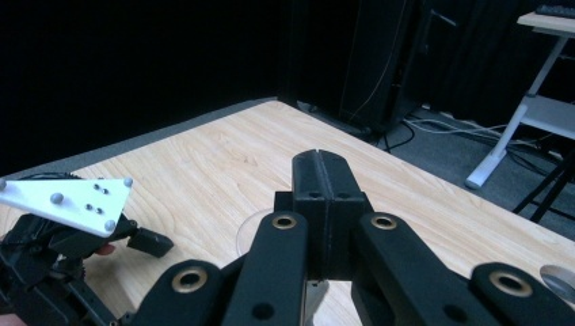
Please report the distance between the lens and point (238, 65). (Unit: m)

1.616

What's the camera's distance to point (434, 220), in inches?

15.4

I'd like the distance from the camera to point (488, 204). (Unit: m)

0.426

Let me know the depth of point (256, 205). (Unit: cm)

39.3

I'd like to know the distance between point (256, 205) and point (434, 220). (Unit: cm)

23.8

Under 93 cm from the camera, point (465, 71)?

no

